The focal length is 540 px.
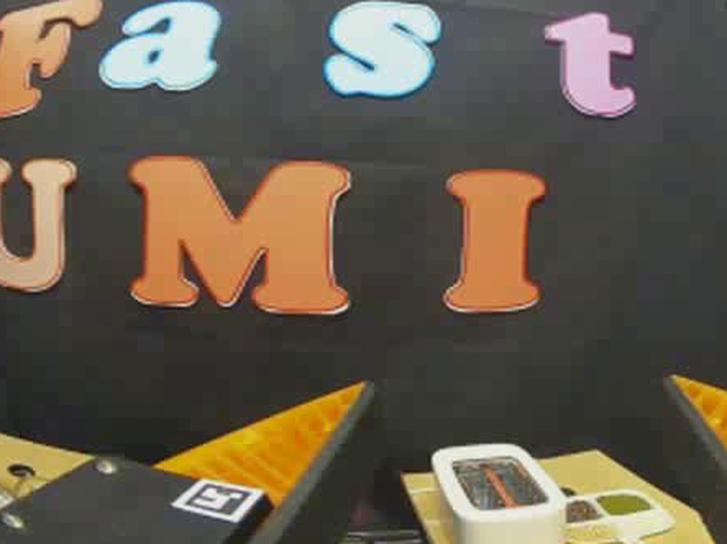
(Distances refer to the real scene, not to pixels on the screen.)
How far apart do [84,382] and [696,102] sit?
138.3 cm

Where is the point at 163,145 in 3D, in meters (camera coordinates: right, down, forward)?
(-0.365, -0.235, 0.880)

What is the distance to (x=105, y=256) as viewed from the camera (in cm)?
88.2

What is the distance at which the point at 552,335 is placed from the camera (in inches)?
36.04

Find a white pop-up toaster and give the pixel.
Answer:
(501, 503)

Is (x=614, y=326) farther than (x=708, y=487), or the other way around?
(x=614, y=326)

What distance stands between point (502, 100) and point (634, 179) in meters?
0.31

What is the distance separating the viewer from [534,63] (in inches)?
35.45

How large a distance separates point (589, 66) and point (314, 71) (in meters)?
0.54

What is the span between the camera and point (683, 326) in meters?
0.92

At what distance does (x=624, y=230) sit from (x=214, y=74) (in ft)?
2.71

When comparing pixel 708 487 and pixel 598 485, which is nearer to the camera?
pixel 708 487

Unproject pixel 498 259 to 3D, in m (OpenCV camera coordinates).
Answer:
(0.231, -0.023, 0.908)

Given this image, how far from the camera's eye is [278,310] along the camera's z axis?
35.32 inches

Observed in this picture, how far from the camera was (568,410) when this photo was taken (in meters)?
0.92

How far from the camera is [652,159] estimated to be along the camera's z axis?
2.991ft

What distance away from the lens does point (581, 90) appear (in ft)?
2.97

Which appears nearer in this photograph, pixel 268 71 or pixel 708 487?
pixel 708 487
